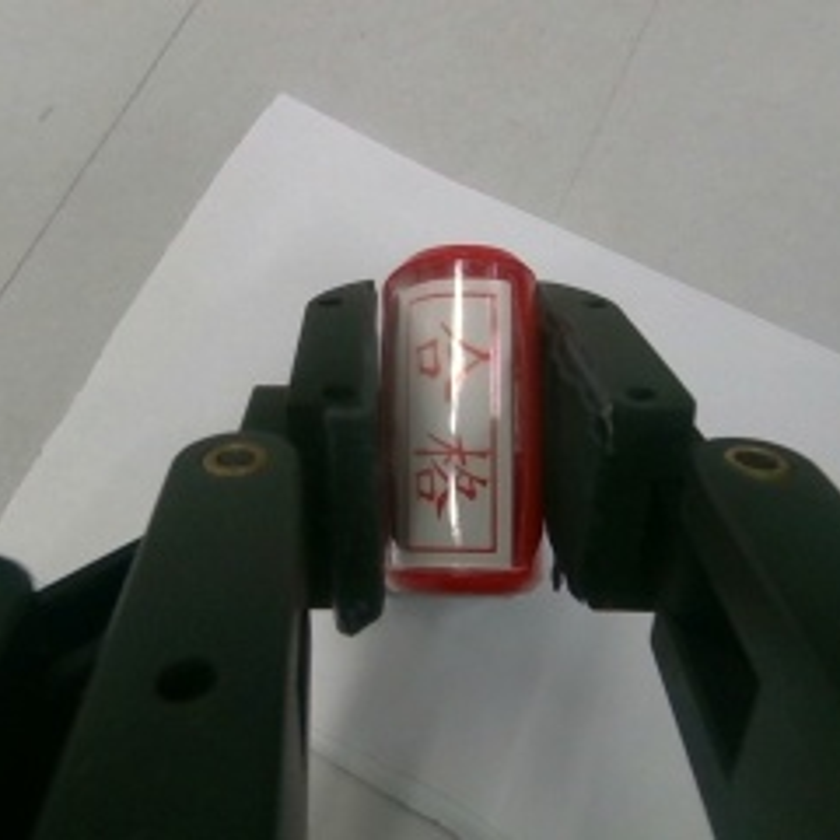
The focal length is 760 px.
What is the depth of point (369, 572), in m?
0.090
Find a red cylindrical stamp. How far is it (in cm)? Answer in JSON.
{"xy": [460, 393], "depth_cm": 10.2}
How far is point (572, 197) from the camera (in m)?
0.158
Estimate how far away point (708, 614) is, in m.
0.078
